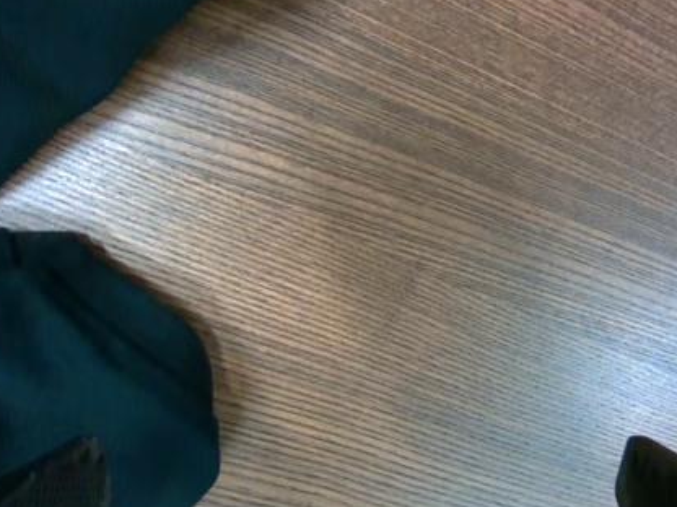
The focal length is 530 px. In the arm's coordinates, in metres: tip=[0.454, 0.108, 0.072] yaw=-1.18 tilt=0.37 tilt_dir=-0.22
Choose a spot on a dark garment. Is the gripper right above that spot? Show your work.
Dark garment: pixel (17, 355)
Going straight down, the gripper lands at: (312, 339)
Error right in the picture ≈ -0.080 m
Error up in the picture ≈ 0.006 m (measured parallel to the ground, though from here the point appears below the landing spot)
Picture right, in the arm's axes = (cos(yaw), sin(yaw)) = (cos(-1.18), sin(-1.18)) = (0.381, -0.925)
Picture up, in the arm's axes = (-sin(yaw), cos(yaw)) = (0.925, 0.381)
Move = error right · picture right + error up · picture up = -0.080 · (0.381, -0.925) + 0.006 · (0.925, 0.381) = (-0.025, 0.076) m
Goal = tip + move = (0.454, 0.108) + (-0.025, 0.076) = (0.429, 0.184) m
Length of the move = √((-0.025)² + 0.076²) = 0.080 m
Lined up (within 0.02 m)? 0.080 ≥ 0.02, so no
